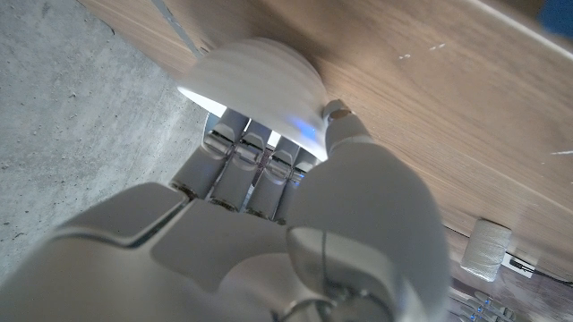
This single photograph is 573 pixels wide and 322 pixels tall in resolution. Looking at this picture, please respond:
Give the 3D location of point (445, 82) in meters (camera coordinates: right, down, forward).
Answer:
(0.094, -0.044, 0.114)

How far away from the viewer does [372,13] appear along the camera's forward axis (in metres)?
0.095

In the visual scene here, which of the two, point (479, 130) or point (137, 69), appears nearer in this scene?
point (479, 130)

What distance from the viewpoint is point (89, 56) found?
0.367 m

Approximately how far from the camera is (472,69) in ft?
0.320

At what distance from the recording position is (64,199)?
1.439 ft

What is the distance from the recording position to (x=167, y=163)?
2.648 ft

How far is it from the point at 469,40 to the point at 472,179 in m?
0.210

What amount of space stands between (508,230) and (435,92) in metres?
0.445

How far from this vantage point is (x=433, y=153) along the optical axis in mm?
215

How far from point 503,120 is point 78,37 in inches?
22.09

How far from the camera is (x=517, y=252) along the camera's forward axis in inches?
25.47

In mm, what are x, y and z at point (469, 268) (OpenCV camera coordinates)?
(364, 186, 387)

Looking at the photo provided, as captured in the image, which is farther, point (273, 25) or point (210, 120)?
point (210, 120)

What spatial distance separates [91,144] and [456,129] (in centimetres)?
63.5

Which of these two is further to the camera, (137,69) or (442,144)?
(137,69)

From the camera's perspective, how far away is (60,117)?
365 millimetres
